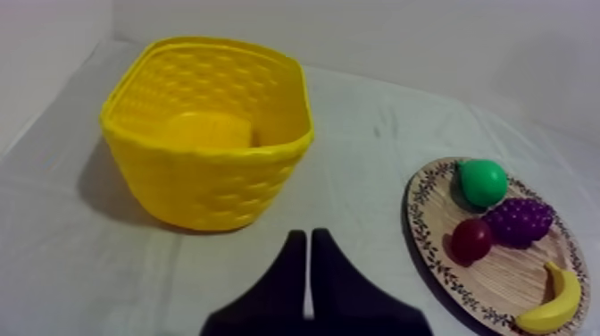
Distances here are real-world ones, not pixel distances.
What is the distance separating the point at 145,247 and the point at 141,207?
0.05m

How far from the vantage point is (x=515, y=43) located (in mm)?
636

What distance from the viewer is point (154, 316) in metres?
0.25

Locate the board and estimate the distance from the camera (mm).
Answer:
[429, 247], 365 mm

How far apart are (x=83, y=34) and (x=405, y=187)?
59.4cm

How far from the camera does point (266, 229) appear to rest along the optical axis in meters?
0.35

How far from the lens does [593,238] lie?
17.92 inches

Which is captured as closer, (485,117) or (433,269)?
(433,269)

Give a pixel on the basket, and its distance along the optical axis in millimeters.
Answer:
[207,130], 447 millimeters

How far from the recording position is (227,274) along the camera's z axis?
30.1 cm

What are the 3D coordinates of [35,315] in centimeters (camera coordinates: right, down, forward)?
(-23.0, 12.5, 21.5)

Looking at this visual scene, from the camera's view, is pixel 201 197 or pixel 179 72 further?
pixel 179 72

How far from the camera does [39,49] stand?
37.5cm

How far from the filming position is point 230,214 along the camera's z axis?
1.022 ft

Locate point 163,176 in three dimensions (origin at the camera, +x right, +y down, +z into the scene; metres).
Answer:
(-0.109, 0.005, 0.263)

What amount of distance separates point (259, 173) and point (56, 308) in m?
0.22

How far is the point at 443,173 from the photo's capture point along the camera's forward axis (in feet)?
1.57

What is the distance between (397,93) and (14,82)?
2.212 ft

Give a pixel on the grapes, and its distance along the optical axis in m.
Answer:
(518,221), 0.379 m

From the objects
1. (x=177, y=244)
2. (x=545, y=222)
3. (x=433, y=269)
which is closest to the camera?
(x=177, y=244)
